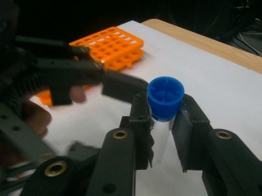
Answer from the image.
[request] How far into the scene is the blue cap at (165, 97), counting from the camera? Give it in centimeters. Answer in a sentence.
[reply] From the viewpoint of this photo, the blue cap at (165, 97) is 7.3 cm away.
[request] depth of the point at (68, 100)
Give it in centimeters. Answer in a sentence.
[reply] The camera sees the point at (68, 100) at a depth of 15.6 cm.
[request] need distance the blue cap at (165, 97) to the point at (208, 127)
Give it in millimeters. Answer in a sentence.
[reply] The straight-line distance between the blue cap at (165, 97) and the point at (208, 127) is 21 mm.
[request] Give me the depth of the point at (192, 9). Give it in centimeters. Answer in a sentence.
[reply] The point at (192, 9) sits 140.3 cm from the camera.
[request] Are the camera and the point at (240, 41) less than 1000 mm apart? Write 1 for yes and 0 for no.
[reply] 0
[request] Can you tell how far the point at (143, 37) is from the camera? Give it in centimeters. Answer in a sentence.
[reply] From the viewpoint of this photo, the point at (143, 37) is 50.7 cm away.
